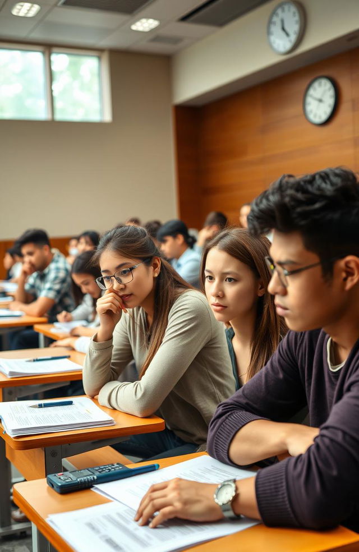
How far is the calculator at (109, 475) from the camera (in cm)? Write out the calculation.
Edge pixels: (48, 485), (159, 465)
Physical span parallel to the image plane ≈ 24.2 cm
Apparent span = √((159 - 48)² + (485 - 465)²) = 113 px
Focal length ≈ 590 px
Depth = focal length × physical span / apparent span = 590 × 24.2 / 113 = 126.4 cm
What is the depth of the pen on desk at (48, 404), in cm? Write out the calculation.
Edge pixels: (29, 406), (73, 402)
Physical span parallel to the image plane ≈ 14.1 cm
Apparent span = √((73 - 29)² + (406 - 402)²) = 44 px
Depth = focal length × physical span / apparent span = 590 × 14.1 / 44 = 189.1 cm
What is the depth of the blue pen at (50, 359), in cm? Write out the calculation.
Edge pixels: (25, 360), (70, 356)
Physical span parallel to the image plane ≈ 21.1 cm
Apparent span = √((70 - 25)² + (360 - 356)²) = 45 px
Depth = focal length × physical span / apparent span = 590 × 21.1 / 45 = 276.6 cm
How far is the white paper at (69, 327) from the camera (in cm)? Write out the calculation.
Edge pixels: (51, 328), (86, 325)
Physical span parallel to the image plane ≈ 21.5 cm
Apparent span = √((86 - 51)² + (328 - 325)²) = 35 px
Depth = focal length × physical span / apparent span = 590 × 21.5 / 35 = 362.4 cm
